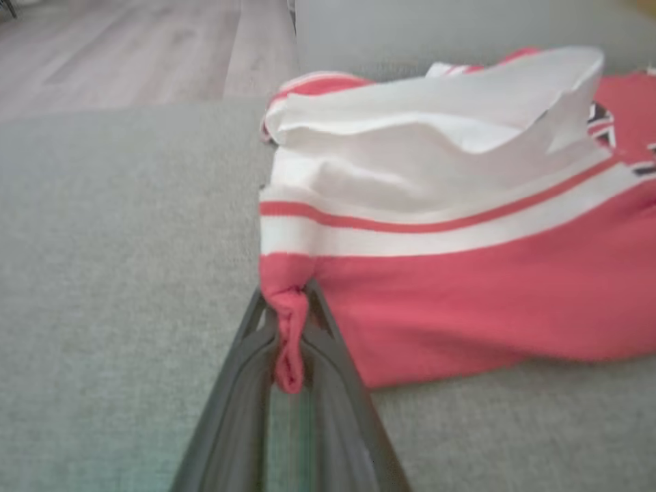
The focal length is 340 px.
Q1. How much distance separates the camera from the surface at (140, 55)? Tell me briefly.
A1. Seen from the camera, the surface at (140, 55) lies at a depth of 137.1 centimetres.

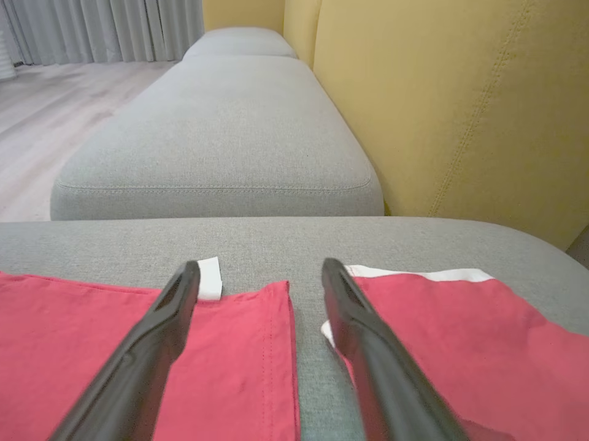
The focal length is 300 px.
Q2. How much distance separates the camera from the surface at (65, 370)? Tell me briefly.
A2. Seen from the camera, the surface at (65, 370) lies at a depth of 15.3 centimetres.

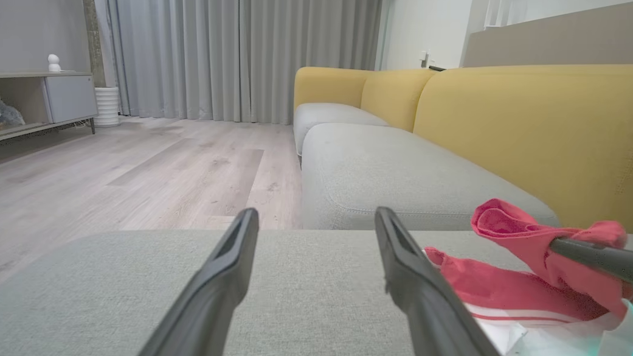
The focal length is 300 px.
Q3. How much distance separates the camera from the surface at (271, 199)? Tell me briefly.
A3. Seen from the camera, the surface at (271, 199) lies at a depth of 147.7 centimetres.

